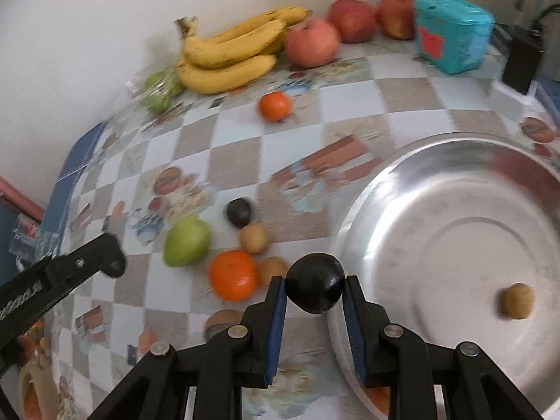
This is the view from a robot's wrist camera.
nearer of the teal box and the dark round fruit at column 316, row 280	The dark round fruit
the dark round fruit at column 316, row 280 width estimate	2.7 cm
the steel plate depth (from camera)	18.1 cm
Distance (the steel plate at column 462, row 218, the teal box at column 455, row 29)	20.7 cm
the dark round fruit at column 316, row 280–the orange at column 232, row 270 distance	8.9 cm
